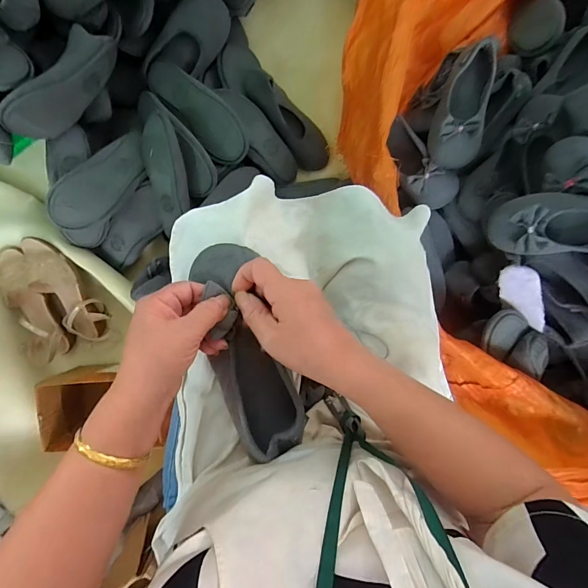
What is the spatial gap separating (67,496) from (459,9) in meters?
1.070

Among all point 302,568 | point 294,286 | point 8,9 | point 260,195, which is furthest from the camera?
point 8,9

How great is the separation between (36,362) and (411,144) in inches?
36.32

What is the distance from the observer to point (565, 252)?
613 millimetres

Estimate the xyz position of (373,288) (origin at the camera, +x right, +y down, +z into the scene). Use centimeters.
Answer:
(9.2, -0.6, 41.5)

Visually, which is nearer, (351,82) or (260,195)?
(260,195)

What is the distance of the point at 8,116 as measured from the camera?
23.34 inches

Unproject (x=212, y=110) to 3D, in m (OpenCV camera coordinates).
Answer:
(-0.160, -0.360, 0.699)

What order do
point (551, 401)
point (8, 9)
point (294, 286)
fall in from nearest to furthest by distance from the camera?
point (294, 286) → point (8, 9) → point (551, 401)

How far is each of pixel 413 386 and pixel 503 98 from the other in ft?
2.270

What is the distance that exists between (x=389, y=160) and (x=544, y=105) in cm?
28.5

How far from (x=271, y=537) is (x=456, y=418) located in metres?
0.172

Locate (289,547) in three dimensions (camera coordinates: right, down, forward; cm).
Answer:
(-0.3, 16.0, 22.5)

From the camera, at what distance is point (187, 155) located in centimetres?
68.3

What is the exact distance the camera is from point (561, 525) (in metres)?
0.254

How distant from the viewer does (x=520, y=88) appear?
70.4cm

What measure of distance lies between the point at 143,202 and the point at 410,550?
0.718 meters

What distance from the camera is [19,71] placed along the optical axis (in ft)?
1.971

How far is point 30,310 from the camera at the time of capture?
774mm

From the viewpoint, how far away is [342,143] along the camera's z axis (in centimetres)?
74.5

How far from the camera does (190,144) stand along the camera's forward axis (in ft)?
2.218

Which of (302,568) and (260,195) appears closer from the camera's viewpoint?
(302,568)

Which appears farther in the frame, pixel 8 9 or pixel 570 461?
pixel 570 461
